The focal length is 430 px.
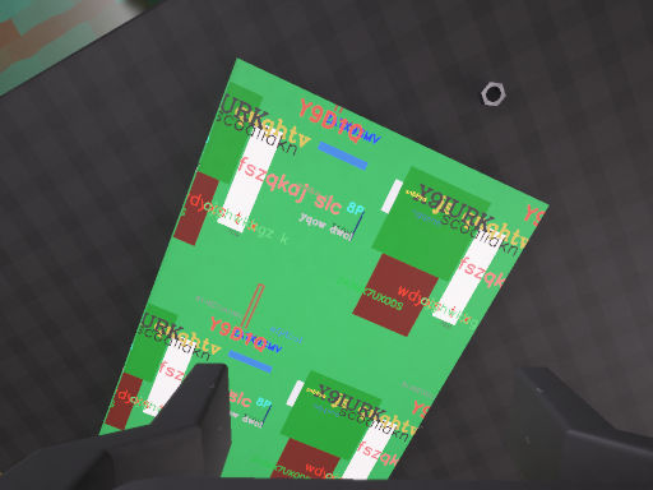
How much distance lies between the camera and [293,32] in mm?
194

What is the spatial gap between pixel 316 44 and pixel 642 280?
0.198m

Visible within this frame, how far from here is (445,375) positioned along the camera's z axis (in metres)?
0.223

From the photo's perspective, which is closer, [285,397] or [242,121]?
[242,121]

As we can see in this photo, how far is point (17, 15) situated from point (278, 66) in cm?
99.9

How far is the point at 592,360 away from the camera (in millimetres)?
231

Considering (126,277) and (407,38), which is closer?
(407,38)

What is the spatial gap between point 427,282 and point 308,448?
0.113 m

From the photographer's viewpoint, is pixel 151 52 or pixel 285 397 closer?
pixel 151 52

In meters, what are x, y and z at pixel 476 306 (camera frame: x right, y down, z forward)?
(0.074, 0.030, 0.213)

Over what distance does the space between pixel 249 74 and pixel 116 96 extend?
0.066 meters

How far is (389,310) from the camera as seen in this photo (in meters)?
0.214

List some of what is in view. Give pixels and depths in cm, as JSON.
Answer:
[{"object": "nut", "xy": [499, 92], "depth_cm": 19.5}, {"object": "book", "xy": [320, 282], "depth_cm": 21.1}]

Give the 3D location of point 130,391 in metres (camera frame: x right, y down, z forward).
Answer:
(-0.103, 0.077, 0.229)

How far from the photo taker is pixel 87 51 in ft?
0.648

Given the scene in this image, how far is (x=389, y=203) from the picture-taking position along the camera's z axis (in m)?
0.201

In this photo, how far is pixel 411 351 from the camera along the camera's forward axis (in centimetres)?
22.0

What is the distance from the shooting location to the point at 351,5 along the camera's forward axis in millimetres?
191
